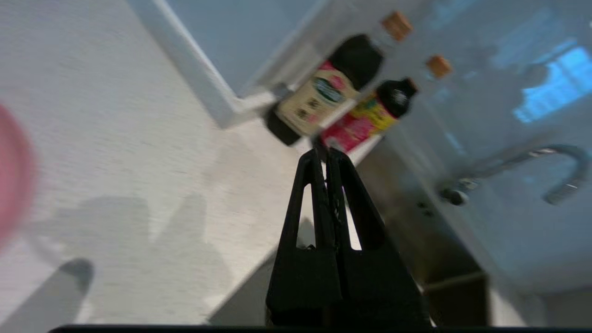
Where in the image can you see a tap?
(581, 165)

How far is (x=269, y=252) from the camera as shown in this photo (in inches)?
14.02

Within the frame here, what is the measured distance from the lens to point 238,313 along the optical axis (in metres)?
0.30
